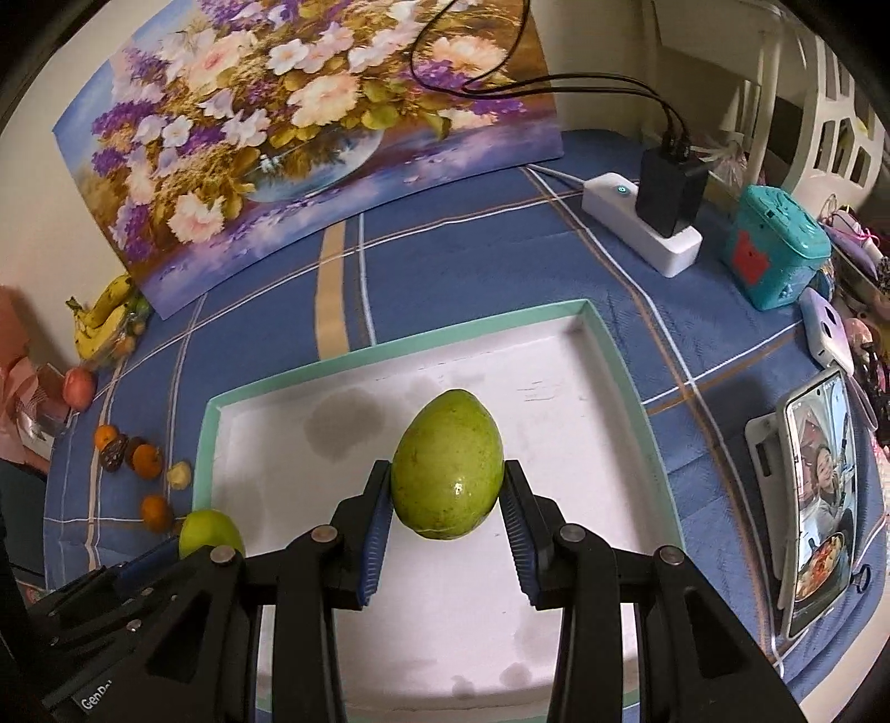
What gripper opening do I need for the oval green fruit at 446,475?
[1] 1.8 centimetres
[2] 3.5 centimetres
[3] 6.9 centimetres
2

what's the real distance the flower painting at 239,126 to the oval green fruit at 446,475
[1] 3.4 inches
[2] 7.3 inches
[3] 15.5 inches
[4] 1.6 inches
3

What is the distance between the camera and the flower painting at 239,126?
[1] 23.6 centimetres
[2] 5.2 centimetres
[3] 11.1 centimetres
1

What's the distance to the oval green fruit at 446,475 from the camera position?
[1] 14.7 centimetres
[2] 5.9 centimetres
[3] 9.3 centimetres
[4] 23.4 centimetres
3

